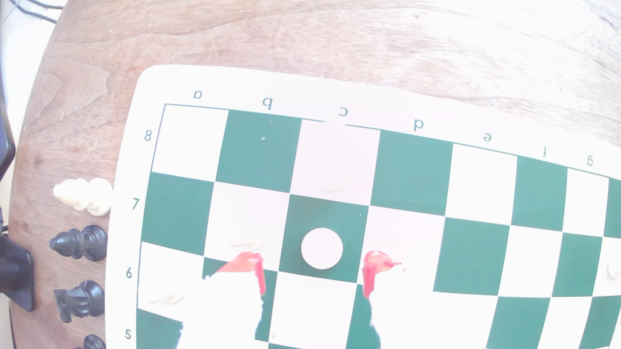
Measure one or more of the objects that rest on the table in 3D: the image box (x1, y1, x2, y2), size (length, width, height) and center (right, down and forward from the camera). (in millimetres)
1. black chess piece: [49, 225, 107, 261], [19, 14, 42], [-121, 35, 171] mm

